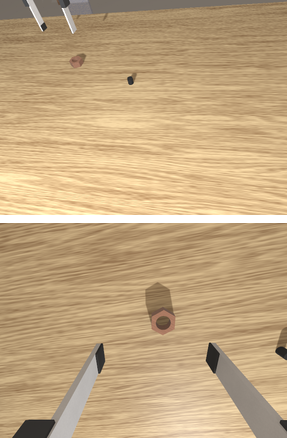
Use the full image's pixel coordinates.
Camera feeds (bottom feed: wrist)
Question: If you measured from the camera, would pixel (159, 403) or the cap near (282, 352) be closer? Tell me briefly.
Answer: That's the cap near (282, 352).

Question: Depth to the nut near (166, 327), please. (in cm) Round it. Tell me briefly.
Answer: The camera is 26 cm from the nut near (166, 327).

Question: Pixel (104, 293) is how far from the camera? (in cm) Round it. Tell me briefly.
Answer: About 26 cm.

Question: How far back from the lens is pixel (21, 380)? (in cm) Round it. Tell me briefly.
Answer: It's about 34 cm away.

Question: Distance of pixel (243, 252) from the lens? (in cm) Round it. Tell me briefly.
Answer: Somewhere near 23 cm.

Question: How far is pixel (21, 380) to the nut near (166, 327)? (in cm) Round it. Tell me briefly.
Answer: About 34 cm apart.

